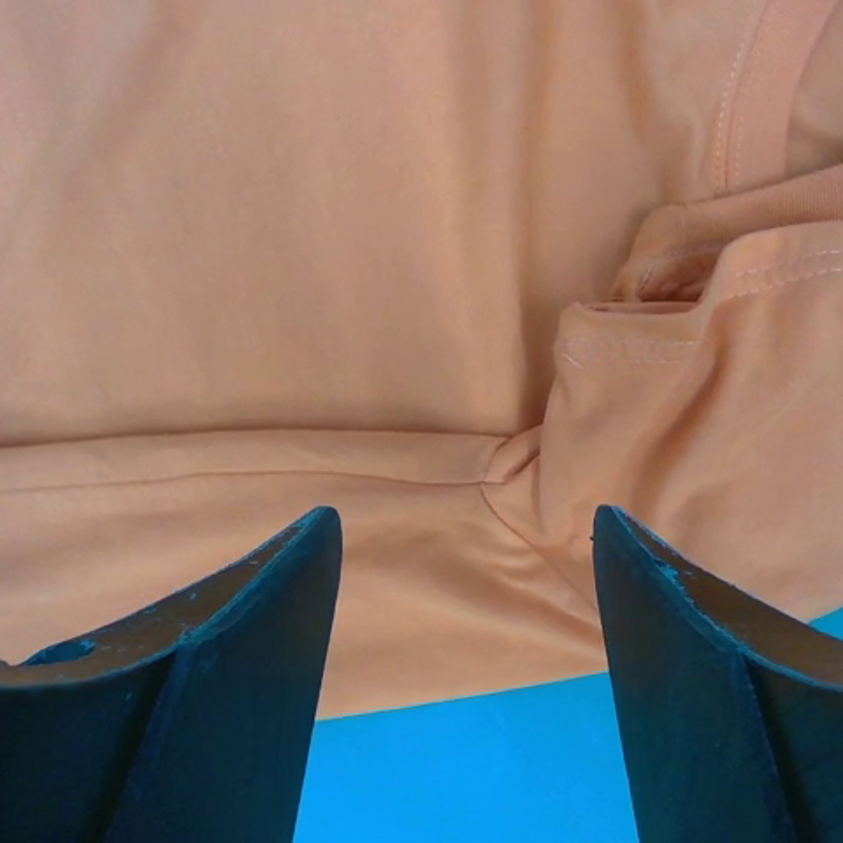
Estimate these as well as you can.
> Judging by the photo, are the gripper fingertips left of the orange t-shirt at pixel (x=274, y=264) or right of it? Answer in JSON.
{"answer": "right"}
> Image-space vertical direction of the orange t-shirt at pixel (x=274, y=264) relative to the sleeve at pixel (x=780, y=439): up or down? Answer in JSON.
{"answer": "up"}
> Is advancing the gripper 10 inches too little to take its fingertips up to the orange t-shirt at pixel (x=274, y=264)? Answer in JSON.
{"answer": false}
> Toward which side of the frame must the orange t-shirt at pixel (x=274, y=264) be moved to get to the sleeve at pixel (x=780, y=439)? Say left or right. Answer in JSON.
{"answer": "right"}
